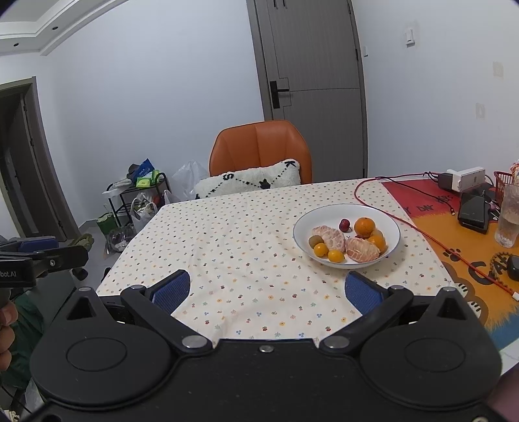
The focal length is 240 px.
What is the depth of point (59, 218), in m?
2.163
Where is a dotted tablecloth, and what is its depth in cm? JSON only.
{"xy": [247, 247], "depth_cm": 50.3}
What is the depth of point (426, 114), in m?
0.979
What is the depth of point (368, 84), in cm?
165.2
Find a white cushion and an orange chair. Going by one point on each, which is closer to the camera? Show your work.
White cushion: at (250, 182), depth ≈ 105.1 cm
Orange chair: at (261, 151), depth ≈ 115.8 cm
Compare the depths: 105.1 < 115.8
Closer to the camera: white cushion
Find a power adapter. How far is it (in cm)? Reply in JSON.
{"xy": [464, 179], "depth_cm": 51.8}
